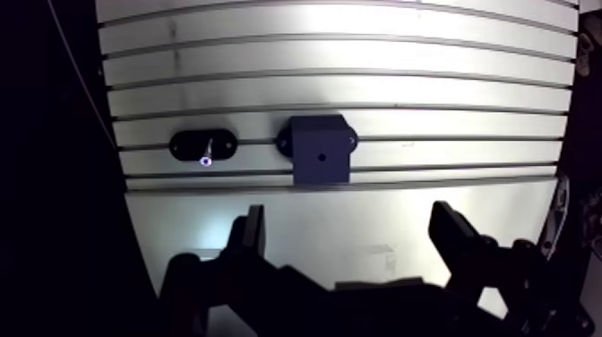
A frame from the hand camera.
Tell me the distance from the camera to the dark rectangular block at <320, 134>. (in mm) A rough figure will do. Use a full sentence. The estimated depth of the dark rectangular block at <320, 134> from the camera is 427 mm.
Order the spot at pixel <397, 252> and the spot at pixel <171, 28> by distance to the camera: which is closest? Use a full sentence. When the spot at pixel <397, 252> and the spot at pixel <171, 28> are compared by distance to the camera, the closer is the spot at pixel <171, 28>.
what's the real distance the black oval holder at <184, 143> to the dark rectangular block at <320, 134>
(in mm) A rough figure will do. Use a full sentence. The black oval holder at <184, 143> and the dark rectangular block at <320, 134> are 203 mm apart.
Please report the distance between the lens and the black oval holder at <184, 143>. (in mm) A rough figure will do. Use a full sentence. From the viewpoint of this photo, the black oval holder at <184, 143> is 491 mm away.
